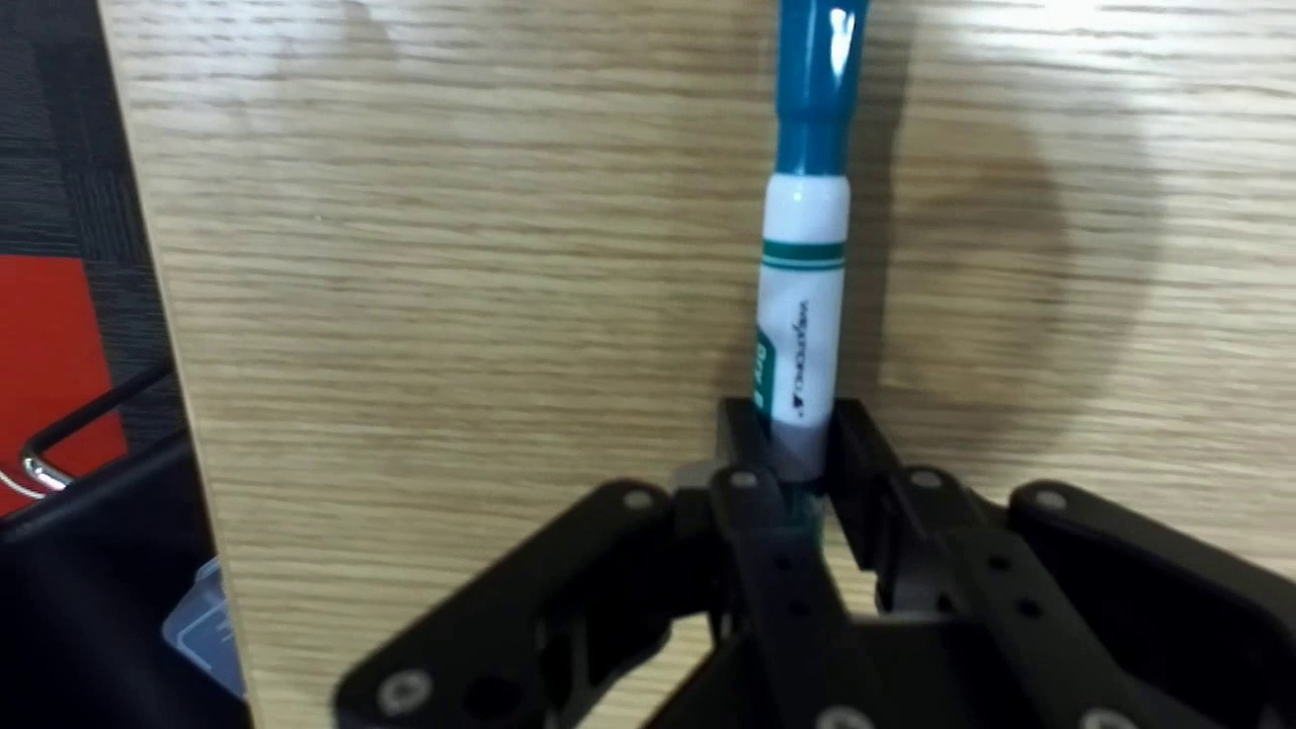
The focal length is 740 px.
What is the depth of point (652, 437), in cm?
19.8
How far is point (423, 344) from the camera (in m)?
0.19
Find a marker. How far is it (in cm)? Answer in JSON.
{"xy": [807, 295], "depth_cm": 14.9}
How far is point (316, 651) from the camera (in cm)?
23.5
